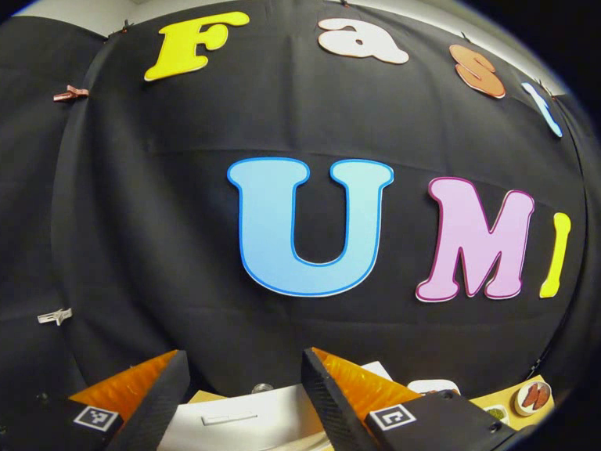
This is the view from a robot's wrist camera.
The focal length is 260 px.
The estimated depth of the point at (358, 399) from the camera is 85 mm.
The depth of the point at (432, 312) is 482 mm.
The range from the camera to the point at (94, 355) is 453 mm.
The actual distance between the point at (64, 127) and the point at (358, 399) is close to 878 mm.
The range from the camera to the point at (402, 116) is 487 mm.
The point at (256, 114) lies at roughly 487 mm from the camera.
The distance between the lens and the point at (64, 127) is 427 mm.
The camera sees the point at (389, 158) at a depth of 487 mm.
